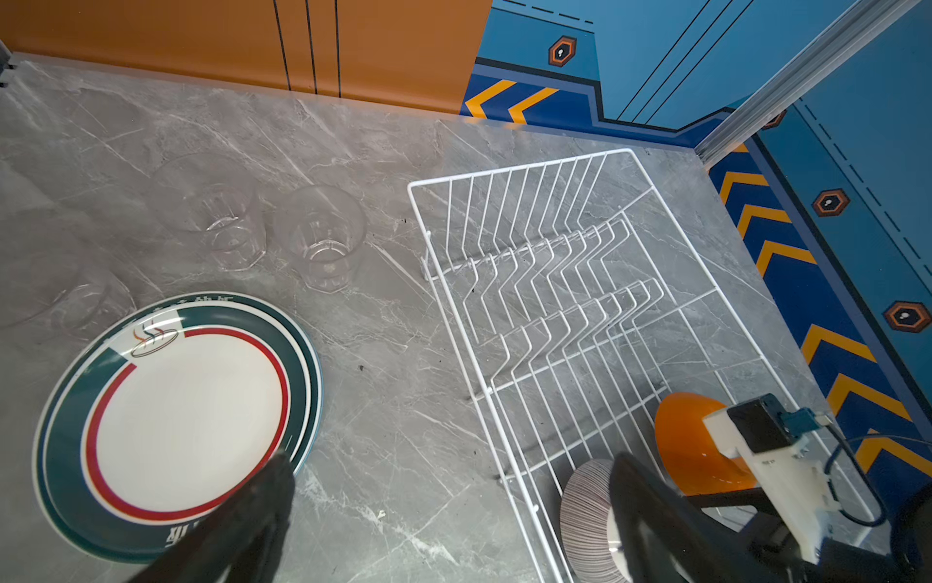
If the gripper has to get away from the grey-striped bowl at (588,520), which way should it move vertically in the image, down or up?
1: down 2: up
2
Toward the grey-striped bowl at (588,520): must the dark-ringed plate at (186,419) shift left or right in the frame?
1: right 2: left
1
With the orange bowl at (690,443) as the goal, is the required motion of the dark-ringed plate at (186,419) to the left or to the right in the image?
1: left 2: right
2
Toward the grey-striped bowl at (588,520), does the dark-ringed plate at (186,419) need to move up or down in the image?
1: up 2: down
2
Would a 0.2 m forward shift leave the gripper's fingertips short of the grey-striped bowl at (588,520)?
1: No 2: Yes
1
